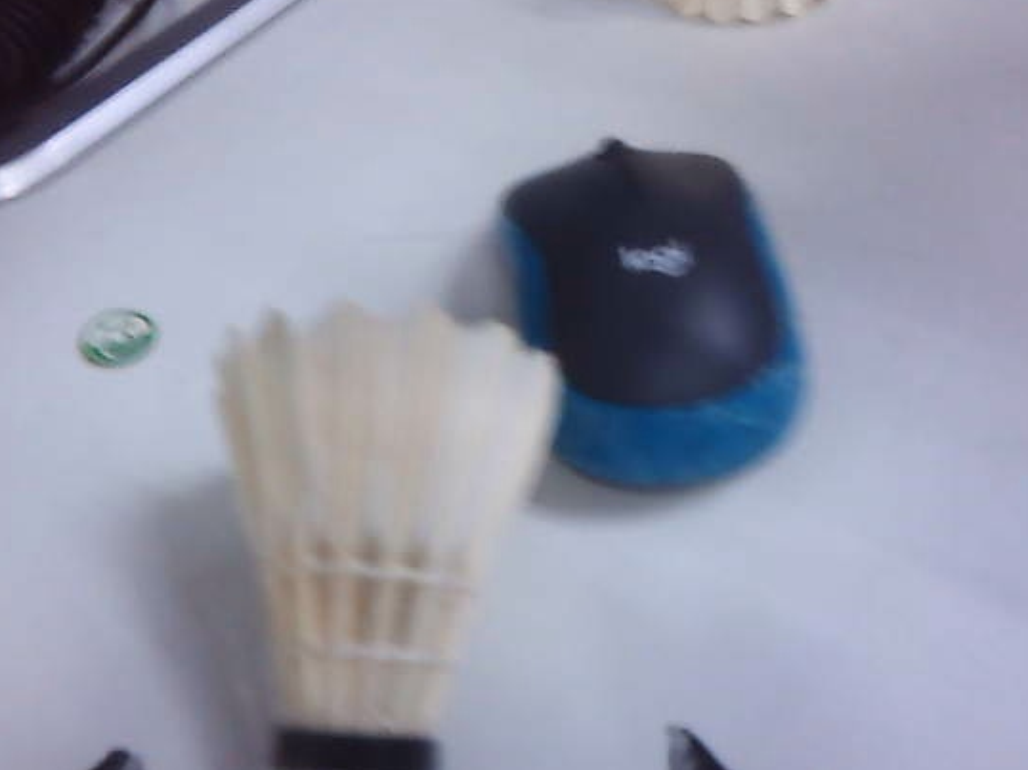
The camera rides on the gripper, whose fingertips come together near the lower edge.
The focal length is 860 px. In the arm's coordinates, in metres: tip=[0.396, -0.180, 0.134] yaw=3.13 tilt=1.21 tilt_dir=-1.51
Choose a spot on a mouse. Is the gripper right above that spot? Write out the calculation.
Mouse: pixel (650, 281)
Spot straight below the gripper: below the image
Offset right in the image ~ 0.036 m
Offset up in the image ~ 0.092 m
Image right, in the arm's axes = (cos(yaw), sin(yaw)) = (cos(3.13), sin(3.13)) = (-1.000, 0.012)
Image up, in the arm's axes = (-sin(yaw), cos(yaw)) = (-0.012, -1.000)
Move = offset right * image right + offset up * image up = 0.036 * (-1.000, 0.012) + 0.092 * (-0.012, -1.000) = (-0.037, -0.092) m
New position = tip + move = (0.396, -0.180) + (-0.037, -0.092) = (0.359, -0.272) m
Length of the move = sqrt((-0.037)**2 + (-0.092)**2) = 0.099 m
Lined up (within 0.02 m)? 0.099 >= 0.02, so no
